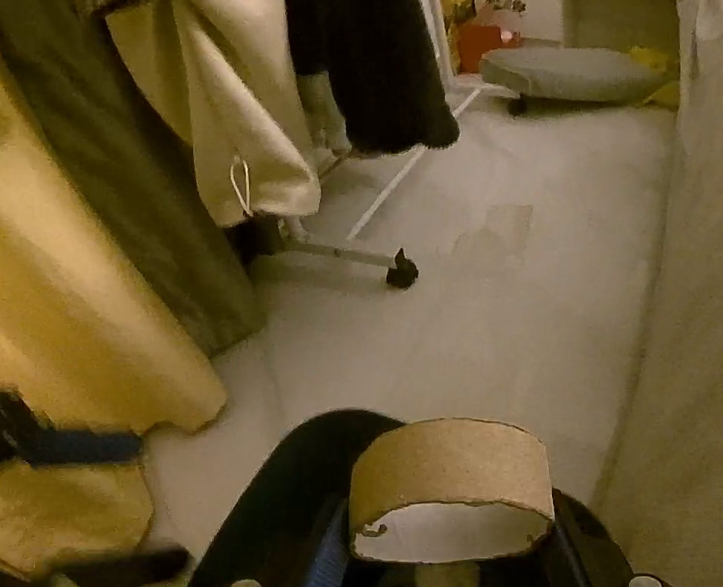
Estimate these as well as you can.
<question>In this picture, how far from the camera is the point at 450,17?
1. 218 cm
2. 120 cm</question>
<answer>2</answer>
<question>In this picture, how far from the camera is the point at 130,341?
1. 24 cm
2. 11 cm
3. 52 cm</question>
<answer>3</answer>
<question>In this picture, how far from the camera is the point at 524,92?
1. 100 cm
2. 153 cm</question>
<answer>1</answer>
